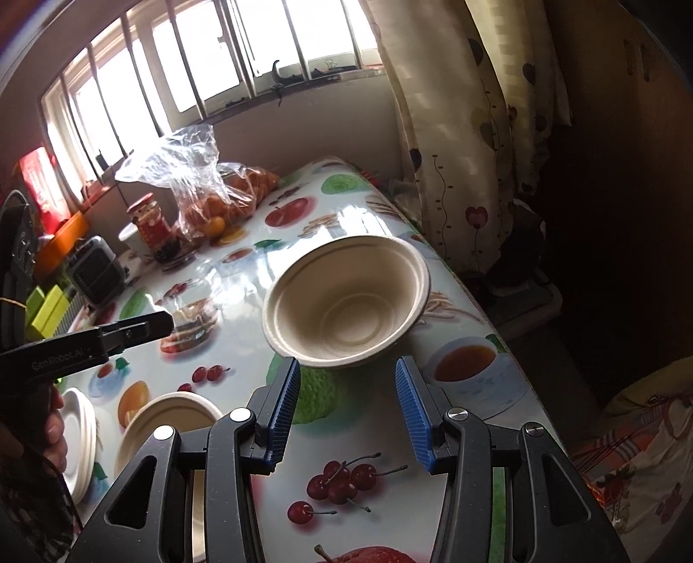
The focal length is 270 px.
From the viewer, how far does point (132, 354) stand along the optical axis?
0.28 m

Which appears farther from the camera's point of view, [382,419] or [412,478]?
[382,419]

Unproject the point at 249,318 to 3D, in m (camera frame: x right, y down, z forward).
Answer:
(-0.104, 0.026, 0.276)

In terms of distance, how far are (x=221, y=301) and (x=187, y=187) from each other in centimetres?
28.0

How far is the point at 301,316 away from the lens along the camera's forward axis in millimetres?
230

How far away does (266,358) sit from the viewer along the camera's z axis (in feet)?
0.77

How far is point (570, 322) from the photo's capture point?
0.60 metres

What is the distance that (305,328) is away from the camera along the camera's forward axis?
228 mm

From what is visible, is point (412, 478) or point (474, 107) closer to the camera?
point (412, 478)

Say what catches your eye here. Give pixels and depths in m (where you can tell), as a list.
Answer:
- small black heater (95, 269)
- beige paper bowl (347, 299): 0.249 m
- curtain (468, 130): 0.338 m

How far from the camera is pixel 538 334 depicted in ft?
2.27

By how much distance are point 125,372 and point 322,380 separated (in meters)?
0.29

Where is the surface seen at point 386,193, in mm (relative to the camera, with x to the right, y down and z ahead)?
(104, -262, 652)

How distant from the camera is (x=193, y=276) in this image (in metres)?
0.37

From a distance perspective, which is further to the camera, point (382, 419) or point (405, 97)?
point (405, 97)

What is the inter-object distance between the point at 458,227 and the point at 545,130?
482 millimetres

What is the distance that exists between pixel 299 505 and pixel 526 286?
0.69 meters

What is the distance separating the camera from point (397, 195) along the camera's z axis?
66.7 centimetres
